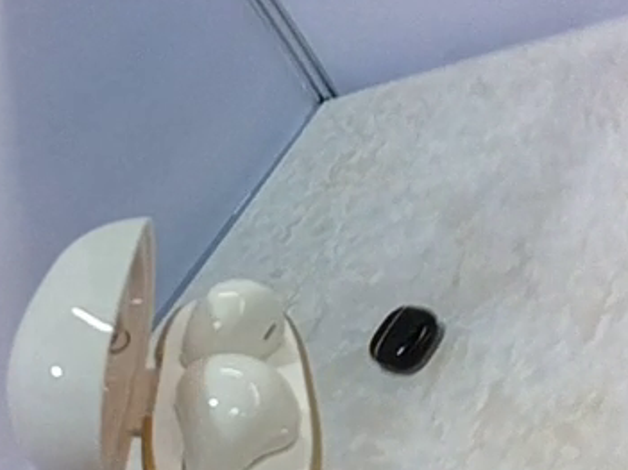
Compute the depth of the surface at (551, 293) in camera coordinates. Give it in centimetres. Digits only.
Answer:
42.4
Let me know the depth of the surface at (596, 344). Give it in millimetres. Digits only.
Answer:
370
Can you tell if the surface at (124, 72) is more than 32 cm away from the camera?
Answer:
yes
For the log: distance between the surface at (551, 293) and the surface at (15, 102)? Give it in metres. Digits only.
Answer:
0.572
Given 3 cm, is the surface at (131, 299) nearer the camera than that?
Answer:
no
